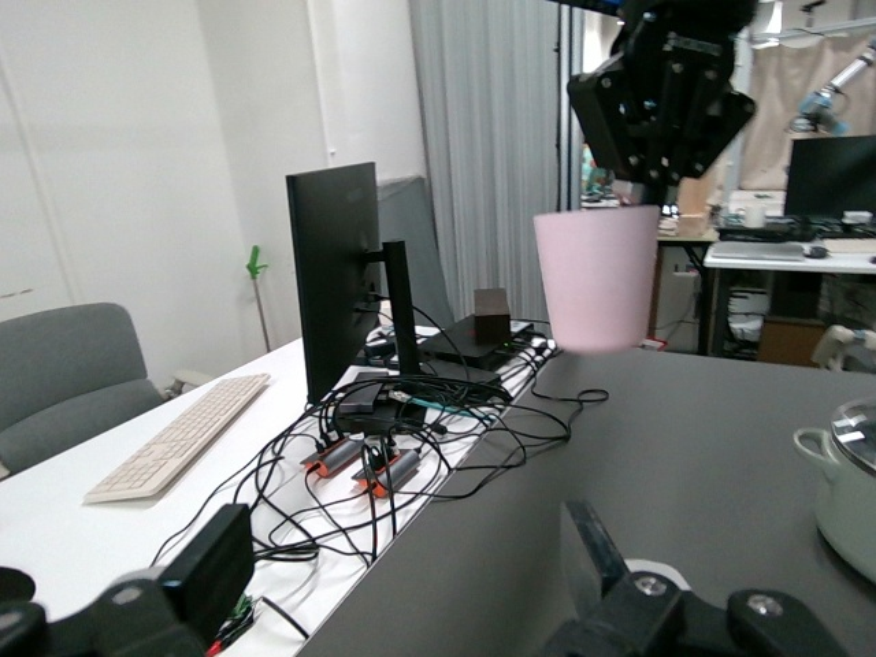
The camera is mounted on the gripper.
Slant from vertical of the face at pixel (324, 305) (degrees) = 3
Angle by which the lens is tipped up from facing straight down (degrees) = 71
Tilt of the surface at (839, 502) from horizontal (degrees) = 88
